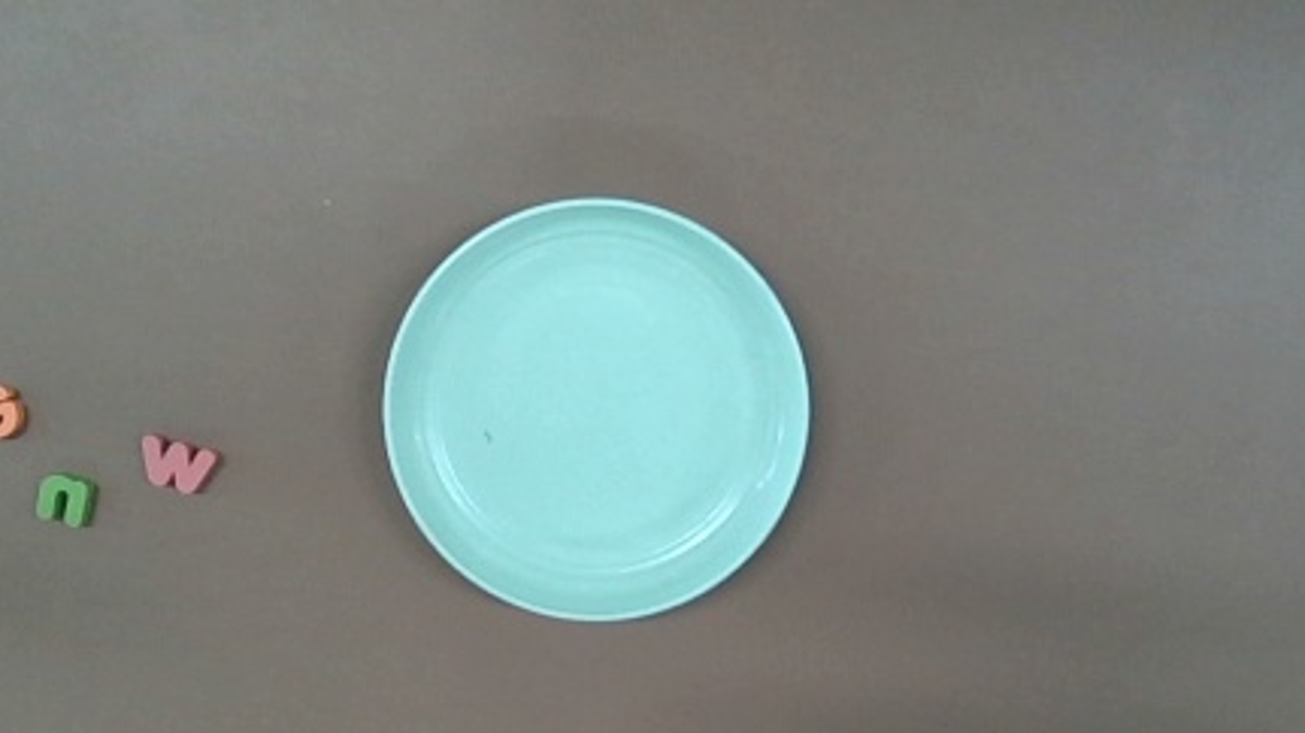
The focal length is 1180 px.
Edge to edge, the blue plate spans 198 mm.
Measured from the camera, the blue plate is 568 mm away.
